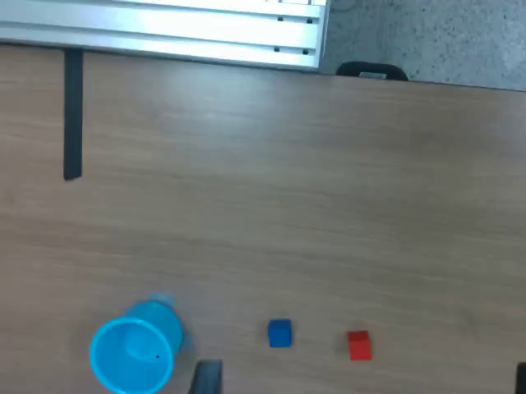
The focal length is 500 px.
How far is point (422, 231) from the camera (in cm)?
59.2
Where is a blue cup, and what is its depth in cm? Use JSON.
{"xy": [134, 349], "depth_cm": 66.0}
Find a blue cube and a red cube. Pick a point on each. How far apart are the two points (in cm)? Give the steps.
Blue cube: at (280, 327), depth ≈ 60.9 cm
Red cube: at (360, 352), depth ≈ 60.1 cm
Offset across the image ≈ 9.8 cm
Depth offset = 60.9 − 60.1 = 0.8 cm
Total distance = √(offset across the image² + depth offset²) = √(9.8² + 0.8²) = 9.8 cm
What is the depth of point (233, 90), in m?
0.59
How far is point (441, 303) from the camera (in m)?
0.60
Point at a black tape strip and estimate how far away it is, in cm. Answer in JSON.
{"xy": [74, 57], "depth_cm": 59.7}
